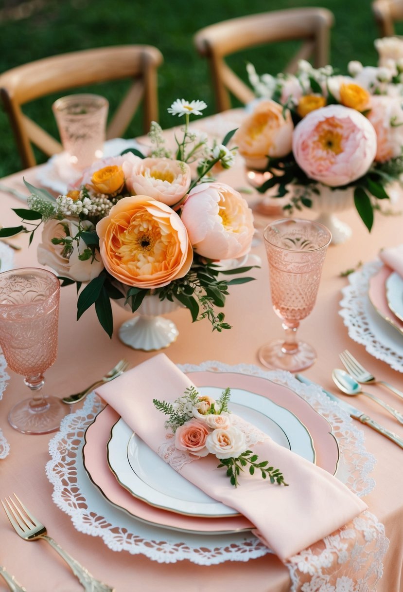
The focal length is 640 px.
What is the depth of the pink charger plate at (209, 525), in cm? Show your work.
Opposite edges: (82, 451), (338, 451)
Physical size ≈ 37.1 cm
Size in pixels = 338 − 82 = 256 px
Depth = focal length × physical size / size in pixels = 640 × 37.1 / 256 = 92.8 cm
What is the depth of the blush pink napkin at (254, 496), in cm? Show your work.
Opposite edges: (131, 368), (330, 534)
Physical size ≈ 33.7 cm
Size in pixels = √((330 − 131)² + (534 − 368)²) = 259 px
Depth = focal length × physical size / size in pixels = 640 × 33.7 / 259 = 83.3 cm
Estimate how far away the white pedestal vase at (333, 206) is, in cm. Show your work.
Opposite edges: (333, 189), (333, 245)
Physical size ≈ 12.7 cm
Size in pixels = 245 − 189 = 56 px
Depth = focal length × physical size / size in pixels = 640 × 12.7 / 56 = 145.1 cm
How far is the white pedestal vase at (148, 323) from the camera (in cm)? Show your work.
Opposite edges: (118, 333), (178, 333)
Physical size ≈ 11.5 cm
Size in pixels = 178 − 118 = 60 px
Depth = focal length × physical size / size in pixels = 640 × 11.5 / 60 = 122.7 cm
